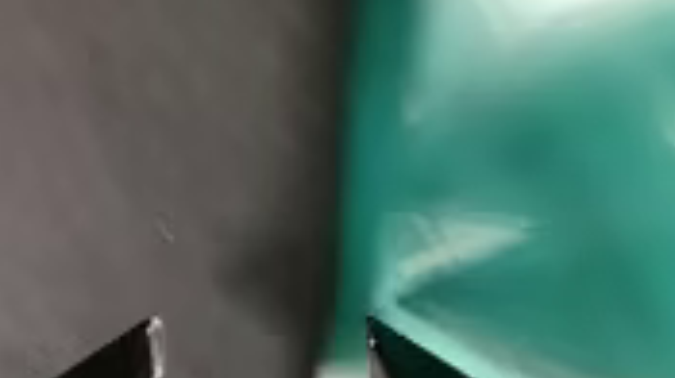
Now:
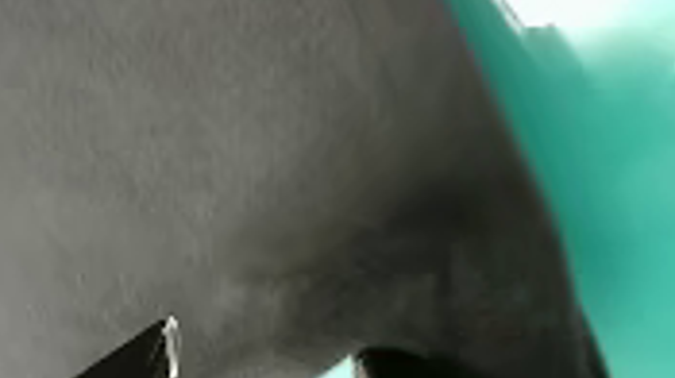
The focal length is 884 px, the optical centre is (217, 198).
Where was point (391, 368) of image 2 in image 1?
on the gripper
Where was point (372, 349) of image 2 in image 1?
on the gripper
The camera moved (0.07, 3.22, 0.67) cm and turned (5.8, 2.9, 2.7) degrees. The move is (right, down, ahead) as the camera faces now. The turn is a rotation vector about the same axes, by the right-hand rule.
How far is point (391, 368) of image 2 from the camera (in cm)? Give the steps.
Match in image 1: it moves with the camera, so can't triangulate
Depth by eye ≈ 14.0 cm
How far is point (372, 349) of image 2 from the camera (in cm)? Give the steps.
Match in image 1: it moves with the camera, so can't triangulate
Depth by eye ≈ 15.0 cm
